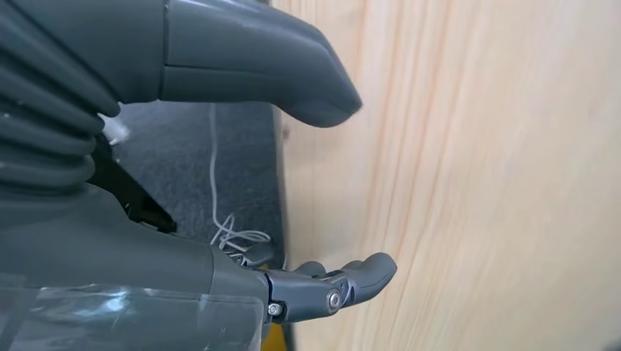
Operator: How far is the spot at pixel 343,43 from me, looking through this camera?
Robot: 12.8cm
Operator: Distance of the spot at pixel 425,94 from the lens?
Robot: 15.3cm
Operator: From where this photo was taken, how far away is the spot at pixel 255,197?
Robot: 114.7cm
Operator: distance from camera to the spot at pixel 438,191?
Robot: 19.7cm
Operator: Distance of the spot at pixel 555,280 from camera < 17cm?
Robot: No
